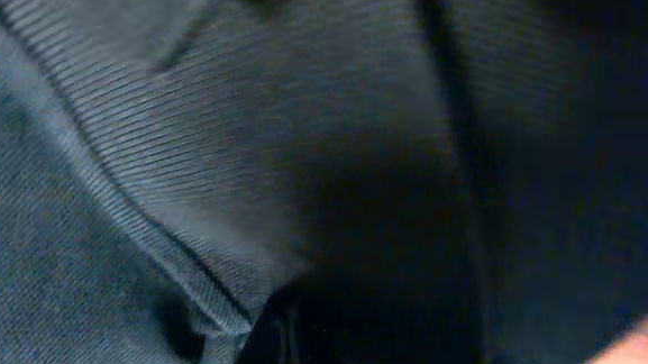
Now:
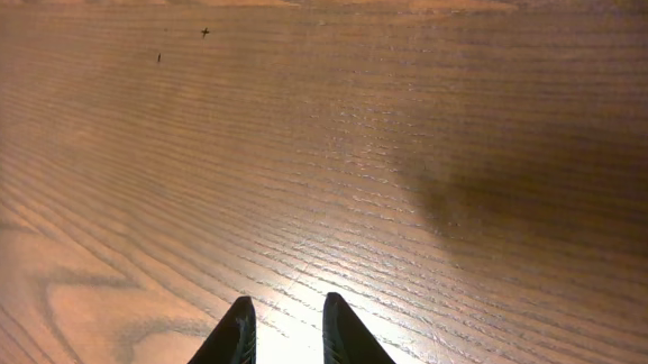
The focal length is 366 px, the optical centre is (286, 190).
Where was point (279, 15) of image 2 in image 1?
out of view
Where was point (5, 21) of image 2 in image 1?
out of view
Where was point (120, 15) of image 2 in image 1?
out of view
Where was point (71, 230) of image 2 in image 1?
out of view
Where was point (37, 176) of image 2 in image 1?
out of view
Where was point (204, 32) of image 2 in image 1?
out of view
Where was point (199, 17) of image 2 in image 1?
out of view
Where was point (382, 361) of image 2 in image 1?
on the gripper
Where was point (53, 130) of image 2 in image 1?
out of view
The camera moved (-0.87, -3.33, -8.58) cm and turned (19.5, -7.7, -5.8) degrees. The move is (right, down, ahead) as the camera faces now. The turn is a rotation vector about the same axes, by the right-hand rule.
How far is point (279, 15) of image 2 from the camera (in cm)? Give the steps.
Same point in image 1: out of view, so can't triangulate
Depth ≈ 19.7 cm
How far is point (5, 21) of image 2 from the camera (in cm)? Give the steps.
Same point in image 1: out of view, so can't triangulate
Depth ≈ 32.3 cm
